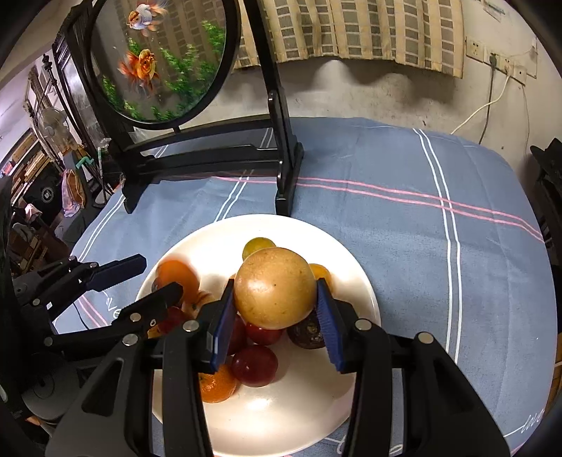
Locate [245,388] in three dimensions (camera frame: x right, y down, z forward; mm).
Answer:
(-30, 145, 158)

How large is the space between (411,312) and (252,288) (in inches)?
6.34

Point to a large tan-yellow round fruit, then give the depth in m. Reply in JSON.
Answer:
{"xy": [274, 288], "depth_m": 0.100}

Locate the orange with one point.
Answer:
(177, 277)

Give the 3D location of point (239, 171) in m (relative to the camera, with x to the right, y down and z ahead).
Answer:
(-0.067, -0.101, 0.365)

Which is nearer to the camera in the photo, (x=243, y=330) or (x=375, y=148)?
(x=243, y=330)

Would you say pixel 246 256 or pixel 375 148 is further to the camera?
pixel 375 148

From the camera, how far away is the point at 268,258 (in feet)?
0.359

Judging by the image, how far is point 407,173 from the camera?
0.862ft

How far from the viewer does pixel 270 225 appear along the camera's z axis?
0.241 m

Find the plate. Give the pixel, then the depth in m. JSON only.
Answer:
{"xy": [351, 281], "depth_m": 0.184}

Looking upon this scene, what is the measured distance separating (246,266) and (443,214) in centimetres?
24.5

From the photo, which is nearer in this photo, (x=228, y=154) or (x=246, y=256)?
(x=246, y=256)

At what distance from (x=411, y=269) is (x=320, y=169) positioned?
0.196m

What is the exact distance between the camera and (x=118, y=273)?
134mm

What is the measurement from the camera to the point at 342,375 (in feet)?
0.473

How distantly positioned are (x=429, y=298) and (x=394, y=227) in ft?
0.300

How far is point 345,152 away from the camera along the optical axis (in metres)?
0.322

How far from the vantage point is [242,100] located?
87.7 cm

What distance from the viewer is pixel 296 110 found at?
86.7 centimetres
